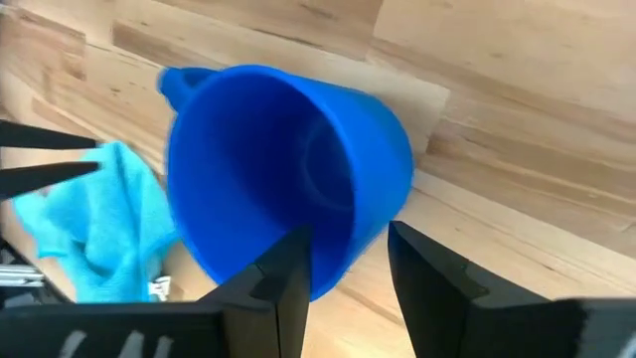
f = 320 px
Question: How far ahead of the fingertips, along the gripper's axis, is the blue mug at x=290, y=157?
Answer: 3.3 in.

Question: Does the blue mug at x=290, y=157 sit on the left-hand side of the gripper in this picture?
Answer: Yes.

